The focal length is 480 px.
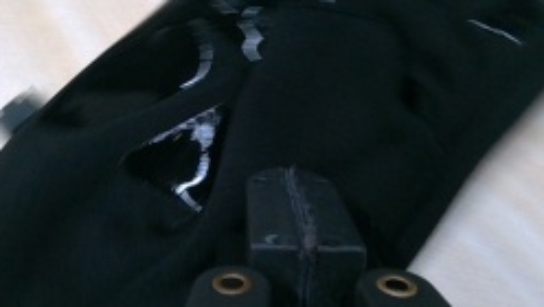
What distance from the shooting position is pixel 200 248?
0.312 feet

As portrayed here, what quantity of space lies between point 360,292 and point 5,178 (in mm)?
84

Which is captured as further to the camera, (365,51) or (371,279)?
(365,51)

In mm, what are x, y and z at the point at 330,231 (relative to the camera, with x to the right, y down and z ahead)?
(9, 13, 78)

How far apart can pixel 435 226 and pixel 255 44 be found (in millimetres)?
64

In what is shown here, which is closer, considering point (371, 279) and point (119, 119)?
point (371, 279)

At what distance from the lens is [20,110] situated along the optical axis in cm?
13.4

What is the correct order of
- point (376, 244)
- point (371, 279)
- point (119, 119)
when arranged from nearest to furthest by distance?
point (371, 279) < point (376, 244) < point (119, 119)

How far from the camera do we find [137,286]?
0.305ft

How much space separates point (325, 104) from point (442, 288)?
0.05 m

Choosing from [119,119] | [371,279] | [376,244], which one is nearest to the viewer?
[371,279]

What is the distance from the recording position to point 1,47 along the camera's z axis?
143 mm

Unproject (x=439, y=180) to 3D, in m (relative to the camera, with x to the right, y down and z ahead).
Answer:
(0.035, 0.006, 0.102)

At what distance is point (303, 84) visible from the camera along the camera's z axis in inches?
4.65

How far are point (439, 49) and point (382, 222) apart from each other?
0.05 m

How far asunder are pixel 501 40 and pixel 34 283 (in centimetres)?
12.1

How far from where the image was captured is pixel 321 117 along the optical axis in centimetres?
11.3

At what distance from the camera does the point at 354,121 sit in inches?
4.42

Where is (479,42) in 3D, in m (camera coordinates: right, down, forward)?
(0.051, -0.027, 0.122)

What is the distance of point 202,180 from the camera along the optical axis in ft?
0.35

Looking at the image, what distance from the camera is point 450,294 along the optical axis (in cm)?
11.3

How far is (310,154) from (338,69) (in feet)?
0.09

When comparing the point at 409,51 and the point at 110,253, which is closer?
the point at 110,253
